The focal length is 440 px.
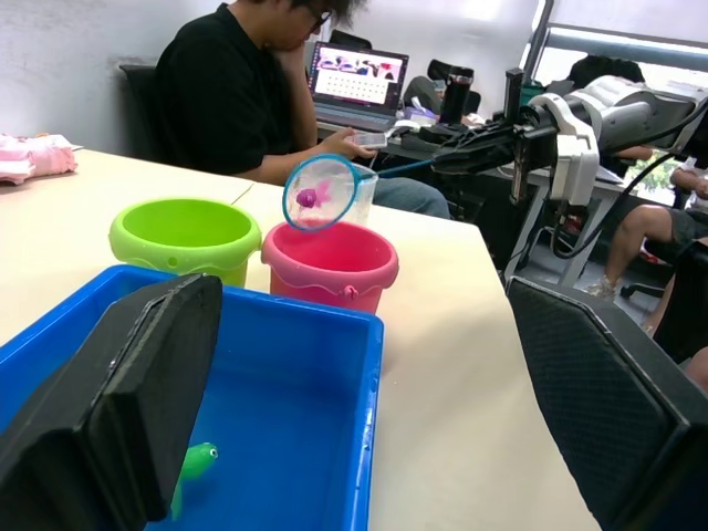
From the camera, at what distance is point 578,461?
0.074 metres

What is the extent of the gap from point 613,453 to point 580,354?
0.051 ft

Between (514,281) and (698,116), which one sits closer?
(514,281)

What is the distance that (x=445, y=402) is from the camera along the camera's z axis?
0.365 meters

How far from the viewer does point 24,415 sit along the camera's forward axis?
55 mm

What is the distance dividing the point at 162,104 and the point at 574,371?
106.6cm

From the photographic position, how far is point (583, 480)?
0.073 meters

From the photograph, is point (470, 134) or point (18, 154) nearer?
point (470, 134)

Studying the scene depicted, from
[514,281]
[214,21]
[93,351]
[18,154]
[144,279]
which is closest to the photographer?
[93,351]

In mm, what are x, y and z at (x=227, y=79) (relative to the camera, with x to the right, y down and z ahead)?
(-259, -397, 917)

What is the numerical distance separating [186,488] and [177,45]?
0.920m

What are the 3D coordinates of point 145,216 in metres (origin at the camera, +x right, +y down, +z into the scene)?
(-0.189, -0.047, 0.403)

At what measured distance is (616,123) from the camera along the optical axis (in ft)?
1.258

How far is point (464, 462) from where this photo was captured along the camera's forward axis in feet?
1.020

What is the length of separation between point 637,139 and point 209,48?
823 mm

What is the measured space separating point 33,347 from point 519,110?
1.323 ft

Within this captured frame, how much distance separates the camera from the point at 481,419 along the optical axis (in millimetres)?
353

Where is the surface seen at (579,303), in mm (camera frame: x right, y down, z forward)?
(40, 6, 75)

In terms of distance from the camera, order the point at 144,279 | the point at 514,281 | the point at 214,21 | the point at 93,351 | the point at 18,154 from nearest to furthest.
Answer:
the point at 93,351, the point at 514,281, the point at 144,279, the point at 18,154, the point at 214,21

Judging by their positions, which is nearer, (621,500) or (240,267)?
(621,500)

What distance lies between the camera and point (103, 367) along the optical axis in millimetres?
60

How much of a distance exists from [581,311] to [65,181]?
2.610 feet

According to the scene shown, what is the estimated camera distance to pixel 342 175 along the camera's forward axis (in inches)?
16.12
